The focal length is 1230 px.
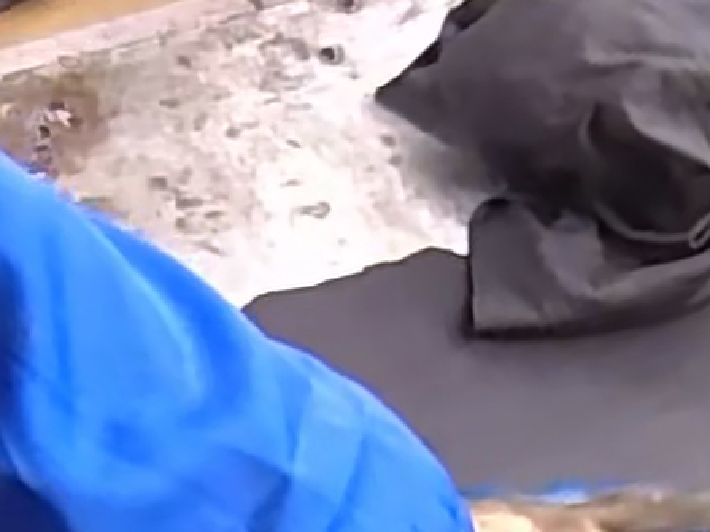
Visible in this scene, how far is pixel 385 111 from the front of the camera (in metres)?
0.515

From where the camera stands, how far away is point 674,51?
47.7 cm

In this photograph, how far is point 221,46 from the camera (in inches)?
20.71

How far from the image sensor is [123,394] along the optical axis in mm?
295

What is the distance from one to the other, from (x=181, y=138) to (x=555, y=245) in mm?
156

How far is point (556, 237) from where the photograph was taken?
464 mm

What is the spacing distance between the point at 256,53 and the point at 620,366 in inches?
8.03

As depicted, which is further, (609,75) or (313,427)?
(609,75)

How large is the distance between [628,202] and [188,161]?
0.174m

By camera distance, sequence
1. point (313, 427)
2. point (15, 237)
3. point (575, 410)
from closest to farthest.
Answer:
point (15, 237) < point (313, 427) < point (575, 410)

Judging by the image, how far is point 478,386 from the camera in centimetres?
44.7

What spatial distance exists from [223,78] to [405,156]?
0.280ft

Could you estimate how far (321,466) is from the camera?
314 mm

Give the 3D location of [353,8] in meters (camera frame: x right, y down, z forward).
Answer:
(-0.001, -0.116, 0.550)

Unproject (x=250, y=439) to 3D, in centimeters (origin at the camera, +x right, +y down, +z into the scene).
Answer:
(-2.6, 4.2, 30.4)

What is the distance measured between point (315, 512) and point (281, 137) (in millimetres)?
231

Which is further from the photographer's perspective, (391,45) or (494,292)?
(391,45)

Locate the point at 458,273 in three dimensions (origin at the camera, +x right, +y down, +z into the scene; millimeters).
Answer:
(39, 3, 469)

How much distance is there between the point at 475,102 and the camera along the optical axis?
0.490 m

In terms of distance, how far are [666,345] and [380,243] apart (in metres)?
0.114

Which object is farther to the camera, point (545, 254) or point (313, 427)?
point (545, 254)

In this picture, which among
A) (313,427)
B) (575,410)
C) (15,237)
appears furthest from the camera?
(575,410)

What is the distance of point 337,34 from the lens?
1.771ft
